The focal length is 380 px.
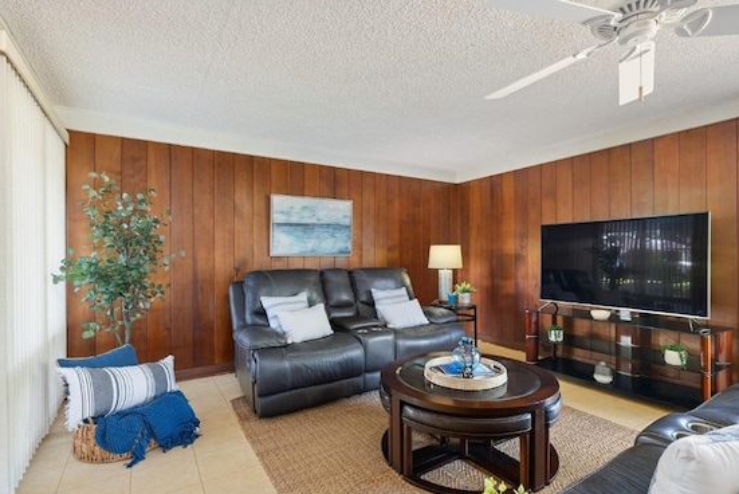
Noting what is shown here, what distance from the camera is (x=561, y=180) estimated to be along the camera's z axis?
4.23 m

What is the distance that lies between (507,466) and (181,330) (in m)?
3.14

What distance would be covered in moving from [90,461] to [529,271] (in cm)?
439

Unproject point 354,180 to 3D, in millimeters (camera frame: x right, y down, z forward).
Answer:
(-178, -830, 4764)

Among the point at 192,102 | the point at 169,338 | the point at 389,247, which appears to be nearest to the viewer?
the point at 192,102

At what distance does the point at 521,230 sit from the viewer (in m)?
4.67

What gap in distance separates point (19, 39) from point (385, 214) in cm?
363

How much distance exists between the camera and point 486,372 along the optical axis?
7.16ft

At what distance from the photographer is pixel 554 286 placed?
4.02 meters

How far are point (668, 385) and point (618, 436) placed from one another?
3.67 feet

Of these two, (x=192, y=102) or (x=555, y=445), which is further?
(x=192, y=102)

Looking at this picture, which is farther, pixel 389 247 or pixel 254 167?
pixel 389 247

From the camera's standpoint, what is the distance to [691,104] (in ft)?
10.1

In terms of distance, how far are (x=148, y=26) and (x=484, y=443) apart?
123 inches

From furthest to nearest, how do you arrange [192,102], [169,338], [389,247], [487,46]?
[389,247], [169,338], [192,102], [487,46]

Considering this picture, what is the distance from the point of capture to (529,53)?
7.50 feet

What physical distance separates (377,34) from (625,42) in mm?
1215

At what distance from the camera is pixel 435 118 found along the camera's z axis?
11.3ft

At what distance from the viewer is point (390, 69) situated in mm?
2515

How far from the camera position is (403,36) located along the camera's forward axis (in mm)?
2143

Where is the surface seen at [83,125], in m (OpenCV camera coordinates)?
(-2.48, -1.05, 3.37)

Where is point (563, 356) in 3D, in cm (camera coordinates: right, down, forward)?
(212, 119, 403)
